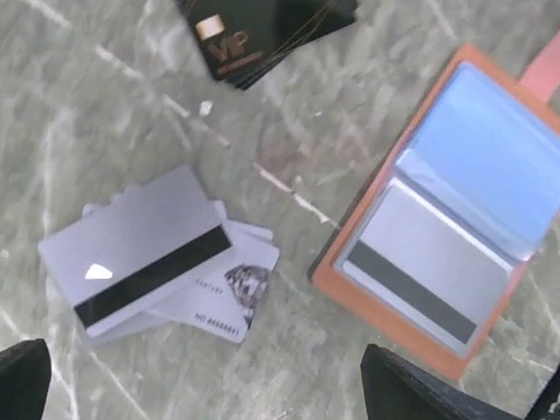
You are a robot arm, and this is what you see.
With image rows numbered from the top starting at zero, is the row number of the silver-grey credit card at pixel [150, 243] smaller than that of the black card at pixel [256, 19]?
Answer:
no
Does moving the black card at pixel [256, 19] a short way to the right in the image take it farther from the silver-grey credit card at pixel [150, 243]?
Answer:
yes
If one sentence says the silver-grey credit card at pixel [150, 243] is not left of centre and another says the silver-grey credit card at pixel [150, 243] is not right of centre, which sentence is wrong, the second or the first?
Answer:
the first
